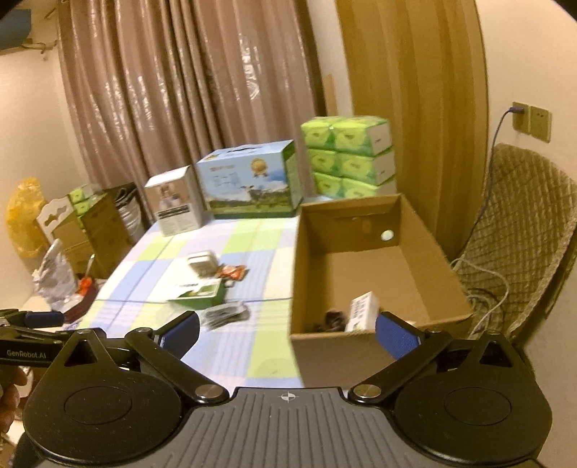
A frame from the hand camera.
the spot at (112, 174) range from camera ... 1.69 m.
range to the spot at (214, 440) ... 0.04 m.
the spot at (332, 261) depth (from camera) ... 0.57 m.
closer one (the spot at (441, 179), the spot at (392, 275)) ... The spot at (392, 275).
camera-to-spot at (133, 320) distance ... 0.52 m.
